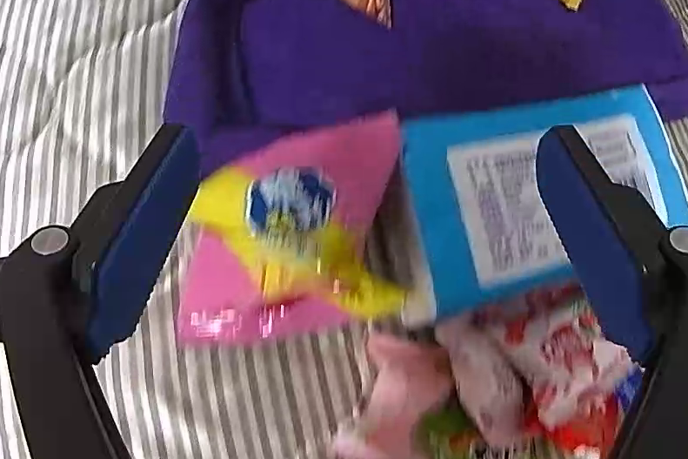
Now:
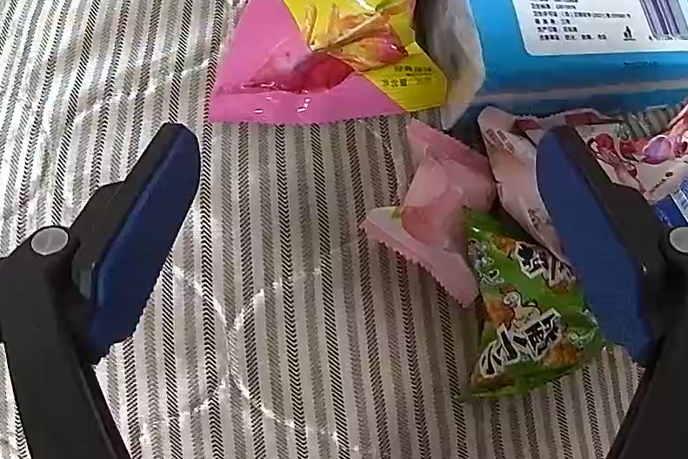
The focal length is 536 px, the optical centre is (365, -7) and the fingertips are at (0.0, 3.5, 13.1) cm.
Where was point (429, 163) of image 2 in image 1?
[389, 373]
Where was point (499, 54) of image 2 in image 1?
[451, 291]
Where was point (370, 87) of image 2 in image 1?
[330, 306]
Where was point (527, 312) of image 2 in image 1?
out of view
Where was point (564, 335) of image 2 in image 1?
out of view
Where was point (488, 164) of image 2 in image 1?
[447, 361]
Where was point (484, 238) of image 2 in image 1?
[442, 441]
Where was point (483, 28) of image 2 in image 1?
[435, 265]
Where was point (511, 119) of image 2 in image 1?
[469, 316]
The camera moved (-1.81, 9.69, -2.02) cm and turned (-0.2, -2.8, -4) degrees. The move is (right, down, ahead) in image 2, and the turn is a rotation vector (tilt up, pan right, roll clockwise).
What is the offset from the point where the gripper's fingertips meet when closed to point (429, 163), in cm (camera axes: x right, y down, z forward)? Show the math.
Same point in image 1: (389, 373)
Lens distortion: too large to triangulate
Depth by eye ~ 20.9 cm
Right of the camera ~ 2.6 cm
Down from the camera ~ 6.9 cm
Offset = (right, down, depth) - fingertips = (2.6, 6.9, 20.9) - (0.0, 3.5, 13.1) = (2.6, 3.4, 7.8) cm
Would closing now pinch that exact spot? no
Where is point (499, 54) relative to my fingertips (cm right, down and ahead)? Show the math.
Same point in image 1: (451, 291)
Lens distortion: too large to triangulate
Depth by eye ~ 20.9 cm
Right of the camera ~ 5.4 cm
Down from the camera ~ 2.4 cm
Offset = (right, down, depth) - fingertips = (5.4, 2.4, 20.9) - (0.0, 3.5, 13.1) = (5.4, -1.1, 7.8) cm
Would closing now pinch that exact spot? no
